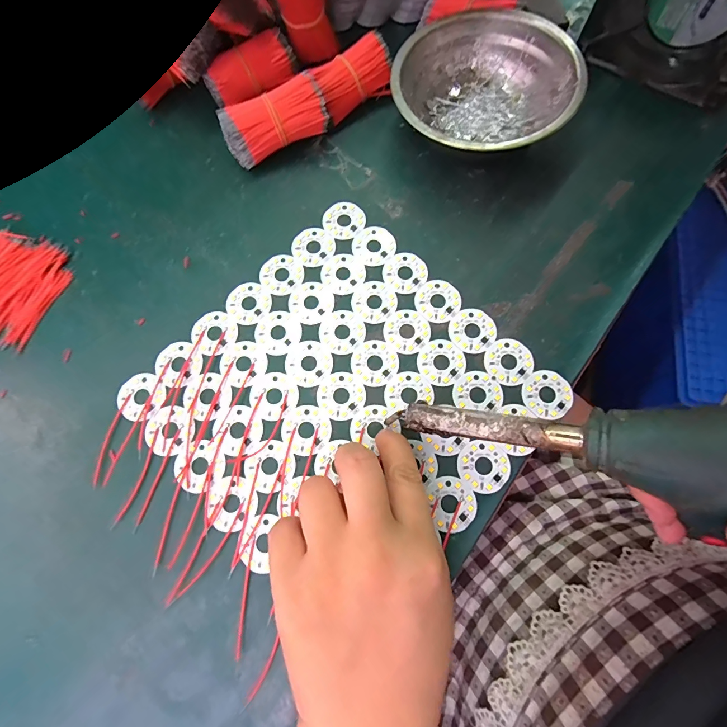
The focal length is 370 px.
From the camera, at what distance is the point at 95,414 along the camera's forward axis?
240 millimetres

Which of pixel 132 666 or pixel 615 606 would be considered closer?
pixel 132 666

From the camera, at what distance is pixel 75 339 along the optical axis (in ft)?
0.84

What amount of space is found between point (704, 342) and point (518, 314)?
0.73m

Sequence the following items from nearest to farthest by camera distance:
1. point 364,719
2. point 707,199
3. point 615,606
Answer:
point 364,719
point 615,606
point 707,199

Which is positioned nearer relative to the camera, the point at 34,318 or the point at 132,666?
the point at 132,666

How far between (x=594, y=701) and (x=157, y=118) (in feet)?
1.65

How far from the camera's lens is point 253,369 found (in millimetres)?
244

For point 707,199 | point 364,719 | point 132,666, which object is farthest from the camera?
point 707,199

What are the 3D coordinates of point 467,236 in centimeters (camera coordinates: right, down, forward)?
(7.5, -9.2, 26.8)

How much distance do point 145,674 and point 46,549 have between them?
9.2 centimetres

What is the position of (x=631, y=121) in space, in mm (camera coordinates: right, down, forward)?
(213, -192, 293)

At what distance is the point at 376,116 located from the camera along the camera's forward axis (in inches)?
11.61

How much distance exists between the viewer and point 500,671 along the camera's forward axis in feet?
0.80

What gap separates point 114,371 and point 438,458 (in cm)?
22.1

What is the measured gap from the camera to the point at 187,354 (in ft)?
0.82

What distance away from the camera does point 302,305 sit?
0.26 m

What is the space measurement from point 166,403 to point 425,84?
306mm

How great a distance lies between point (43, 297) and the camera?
26.3 cm

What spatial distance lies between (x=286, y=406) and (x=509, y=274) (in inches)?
7.07

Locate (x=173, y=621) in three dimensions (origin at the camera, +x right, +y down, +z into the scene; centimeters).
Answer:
(-10.6, 14.5, 20.7)

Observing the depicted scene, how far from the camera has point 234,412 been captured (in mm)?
237

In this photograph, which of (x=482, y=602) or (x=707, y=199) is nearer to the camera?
(x=482, y=602)
